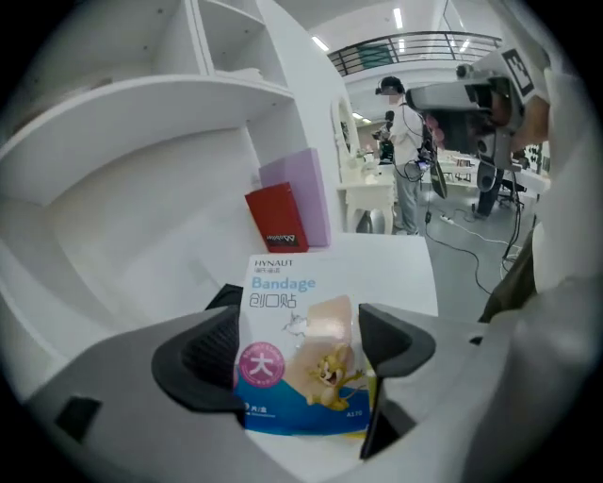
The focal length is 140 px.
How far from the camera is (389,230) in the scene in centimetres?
124.7

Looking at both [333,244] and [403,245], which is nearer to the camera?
[403,245]

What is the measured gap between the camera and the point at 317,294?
9.5cm

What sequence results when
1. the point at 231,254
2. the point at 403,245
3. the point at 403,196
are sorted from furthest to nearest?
the point at 403,196 > the point at 231,254 > the point at 403,245

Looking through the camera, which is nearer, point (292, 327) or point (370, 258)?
point (292, 327)

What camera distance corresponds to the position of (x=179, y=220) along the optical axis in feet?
1.105

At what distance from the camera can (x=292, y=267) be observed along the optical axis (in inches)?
4.12

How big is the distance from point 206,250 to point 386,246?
1.935 feet

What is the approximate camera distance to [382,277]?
340 millimetres

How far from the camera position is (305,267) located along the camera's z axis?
0.344ft

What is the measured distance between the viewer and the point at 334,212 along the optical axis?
119.6 centimetres

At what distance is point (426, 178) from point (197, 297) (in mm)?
5007

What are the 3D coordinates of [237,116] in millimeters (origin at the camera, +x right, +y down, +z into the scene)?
(-205, -391, 346)

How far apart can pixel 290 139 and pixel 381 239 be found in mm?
474

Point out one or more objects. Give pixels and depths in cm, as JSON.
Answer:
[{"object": "pack", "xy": [282, 292], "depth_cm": 9.6}, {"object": "container", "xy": [220, 298], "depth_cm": 31.6}]

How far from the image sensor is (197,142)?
1.114 feet

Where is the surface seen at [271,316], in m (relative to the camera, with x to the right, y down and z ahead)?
(-0.020, 0.052, 0.088)

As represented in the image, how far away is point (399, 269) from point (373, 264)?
7.6 centimetres
